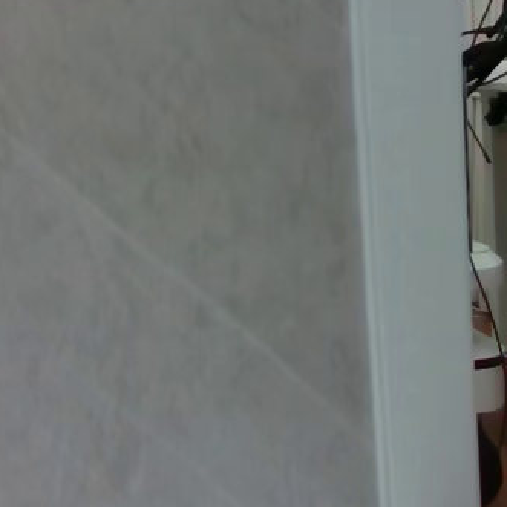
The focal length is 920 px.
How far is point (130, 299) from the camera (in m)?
0.494
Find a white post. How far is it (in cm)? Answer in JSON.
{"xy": [411, 204], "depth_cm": 50.6}
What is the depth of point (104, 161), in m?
0.480
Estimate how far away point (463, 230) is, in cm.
50.9
